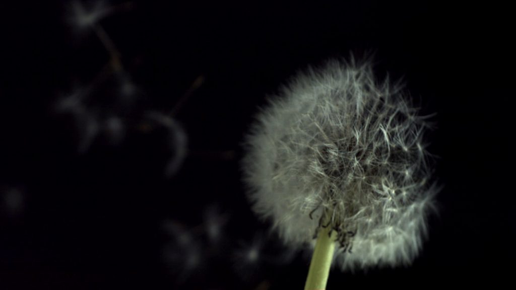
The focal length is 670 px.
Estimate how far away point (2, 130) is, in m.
0.134
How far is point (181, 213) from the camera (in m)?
0.143
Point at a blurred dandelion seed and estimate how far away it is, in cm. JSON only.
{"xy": [172, 141], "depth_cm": 14.2}
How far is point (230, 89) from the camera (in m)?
0.143
